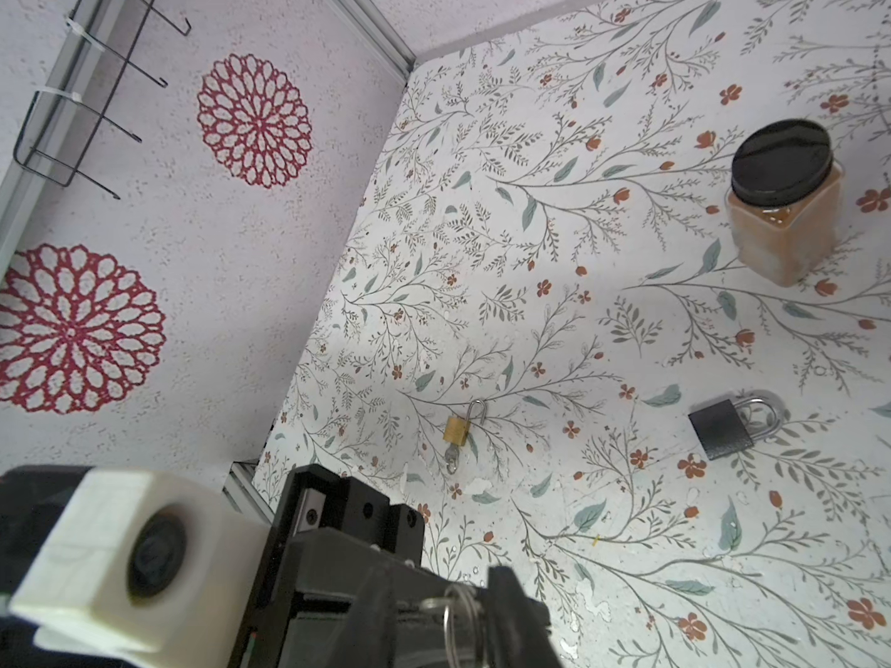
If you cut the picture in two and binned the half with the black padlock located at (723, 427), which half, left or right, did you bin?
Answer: Right.
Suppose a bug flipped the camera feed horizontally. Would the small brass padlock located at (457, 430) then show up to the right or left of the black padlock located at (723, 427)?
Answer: Right.
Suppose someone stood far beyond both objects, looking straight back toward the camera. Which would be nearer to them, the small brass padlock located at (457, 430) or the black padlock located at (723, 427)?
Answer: The small brass padlock.
